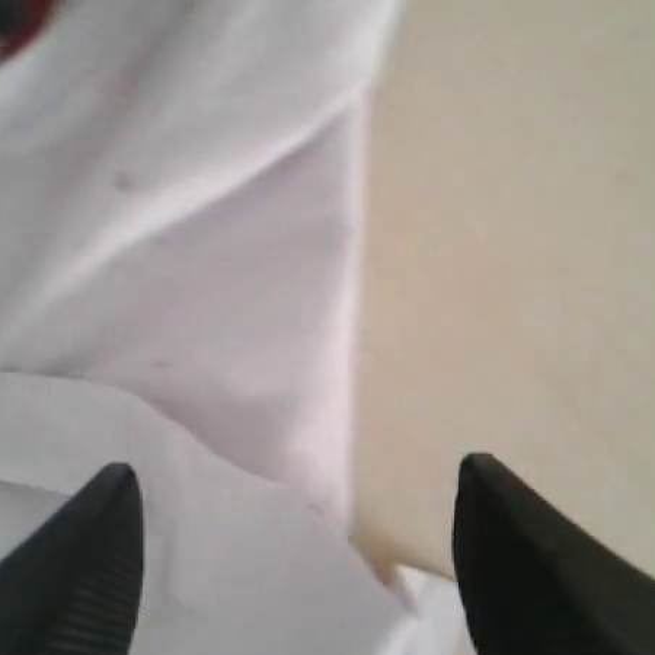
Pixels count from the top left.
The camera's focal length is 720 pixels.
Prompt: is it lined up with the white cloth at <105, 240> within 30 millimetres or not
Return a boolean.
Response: False

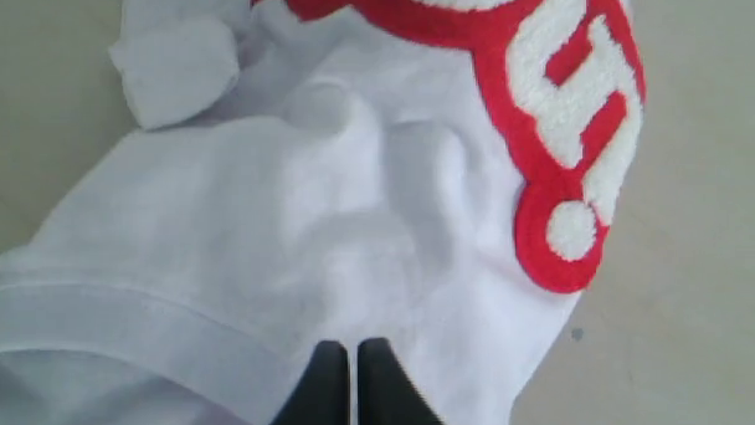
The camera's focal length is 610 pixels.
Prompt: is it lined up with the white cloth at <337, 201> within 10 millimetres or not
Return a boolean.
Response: False

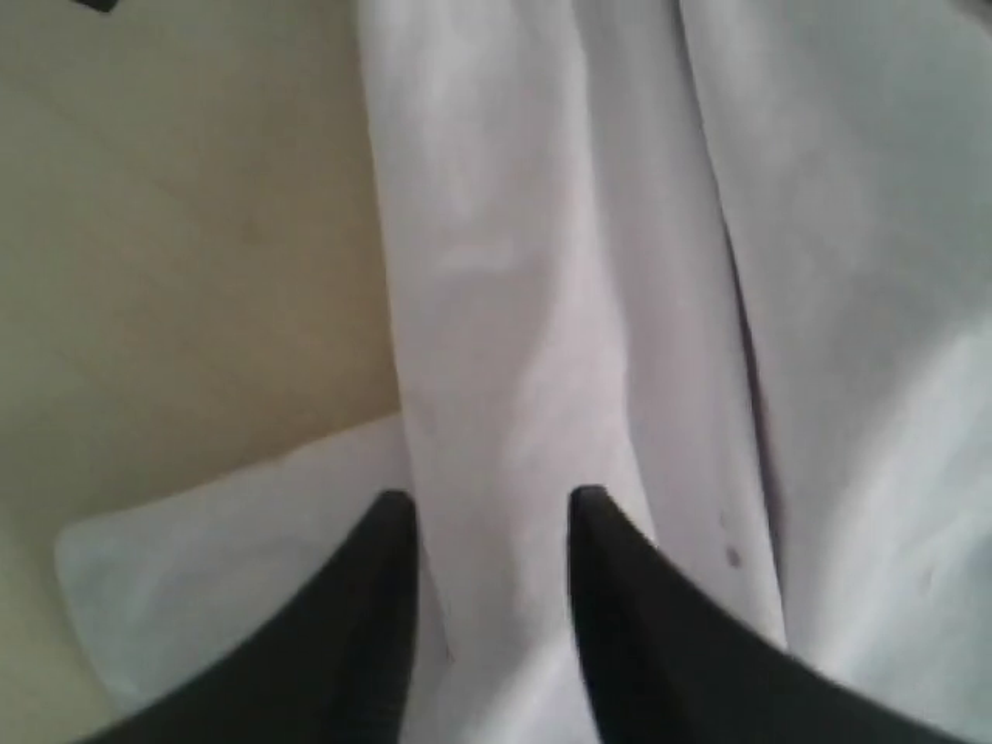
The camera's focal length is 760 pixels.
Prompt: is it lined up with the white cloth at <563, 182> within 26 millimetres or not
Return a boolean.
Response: False

